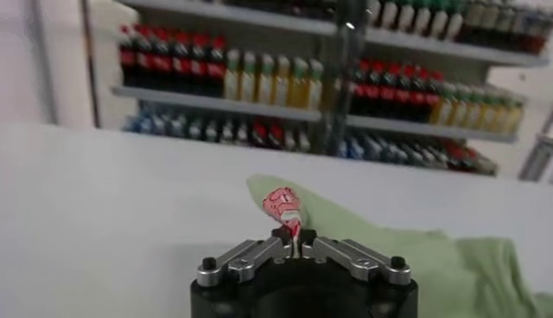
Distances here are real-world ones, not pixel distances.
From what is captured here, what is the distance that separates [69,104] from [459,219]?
2100 millimetres

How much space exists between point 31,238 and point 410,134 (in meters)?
1.662

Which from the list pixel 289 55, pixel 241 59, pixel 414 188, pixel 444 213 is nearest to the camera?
pixel 444 213

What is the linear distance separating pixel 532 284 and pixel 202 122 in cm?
130.3

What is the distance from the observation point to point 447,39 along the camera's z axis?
123.1 cm

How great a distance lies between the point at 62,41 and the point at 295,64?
1390 millimetres

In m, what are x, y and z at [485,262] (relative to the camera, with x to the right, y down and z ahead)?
(0.241, 0.114, 0.327)

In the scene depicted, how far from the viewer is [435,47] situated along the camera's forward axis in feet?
3.936

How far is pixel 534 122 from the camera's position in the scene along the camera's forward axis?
1.807m

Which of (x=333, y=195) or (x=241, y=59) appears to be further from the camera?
(x=241, y=59)

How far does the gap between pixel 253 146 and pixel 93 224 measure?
40.04 inches

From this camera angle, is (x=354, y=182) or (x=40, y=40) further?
(x=40, y=40)

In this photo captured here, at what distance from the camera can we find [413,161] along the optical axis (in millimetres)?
1386

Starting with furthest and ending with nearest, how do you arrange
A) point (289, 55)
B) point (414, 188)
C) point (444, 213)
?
point (289, 55) → point (414, 188) → point (444, 213)

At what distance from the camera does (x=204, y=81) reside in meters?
1.207

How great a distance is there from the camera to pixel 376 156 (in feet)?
4.446

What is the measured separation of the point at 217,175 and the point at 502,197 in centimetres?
52.5

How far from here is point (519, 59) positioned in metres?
1.247

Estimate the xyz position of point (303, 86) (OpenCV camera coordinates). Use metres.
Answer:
(0.118, -0.334, 1.244)

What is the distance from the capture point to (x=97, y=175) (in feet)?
1.294

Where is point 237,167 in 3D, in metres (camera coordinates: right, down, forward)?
(-0.067, 0.006, 0.482)

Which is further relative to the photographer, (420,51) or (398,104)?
(420,51)

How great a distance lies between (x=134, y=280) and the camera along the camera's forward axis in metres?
0.250
